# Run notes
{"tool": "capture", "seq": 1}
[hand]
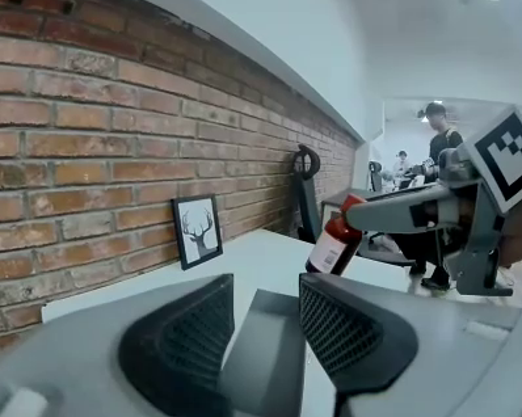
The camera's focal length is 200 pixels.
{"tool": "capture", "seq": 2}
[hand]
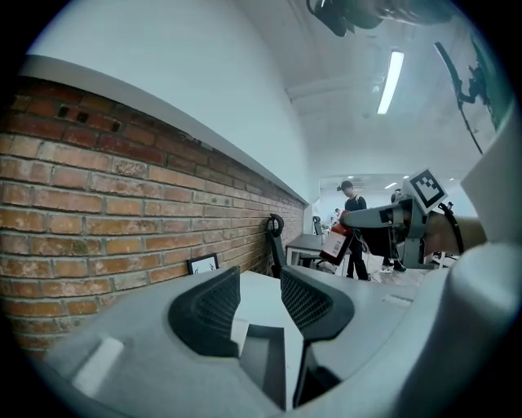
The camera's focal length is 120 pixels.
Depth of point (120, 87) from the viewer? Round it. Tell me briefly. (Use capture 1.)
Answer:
34 centimeters or so.
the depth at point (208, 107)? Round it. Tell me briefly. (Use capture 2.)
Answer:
I'd estimate 35 centimeters.
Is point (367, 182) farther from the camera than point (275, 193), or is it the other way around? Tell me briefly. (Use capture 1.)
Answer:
That would be point (367, 182).
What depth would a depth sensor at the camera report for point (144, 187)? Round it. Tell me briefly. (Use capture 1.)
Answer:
About 46 centimeters from the camera.
